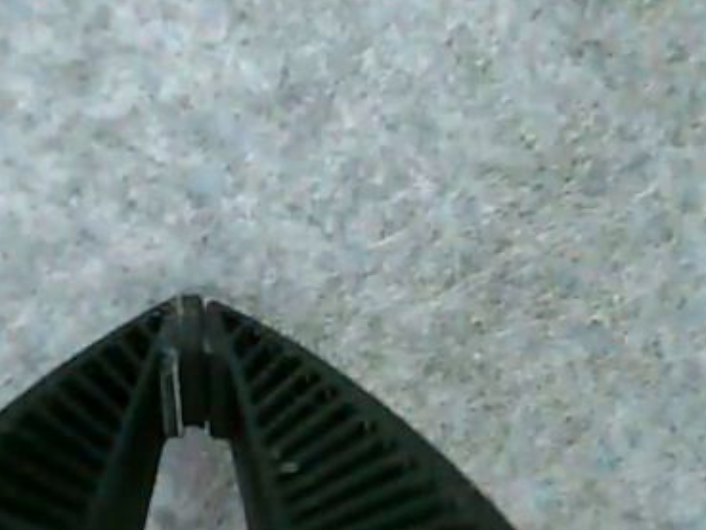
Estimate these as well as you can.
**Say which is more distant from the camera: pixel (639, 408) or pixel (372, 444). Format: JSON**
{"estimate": "pixel (639, 408)"}

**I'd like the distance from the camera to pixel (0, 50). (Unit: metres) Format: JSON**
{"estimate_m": 0.101}

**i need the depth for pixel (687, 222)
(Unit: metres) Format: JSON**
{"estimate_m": 0.141}

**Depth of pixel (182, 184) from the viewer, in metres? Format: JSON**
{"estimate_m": 0.114}

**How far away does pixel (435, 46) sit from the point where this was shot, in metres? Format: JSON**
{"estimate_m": 0.118}

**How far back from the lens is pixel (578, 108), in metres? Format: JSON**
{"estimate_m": 0.128}

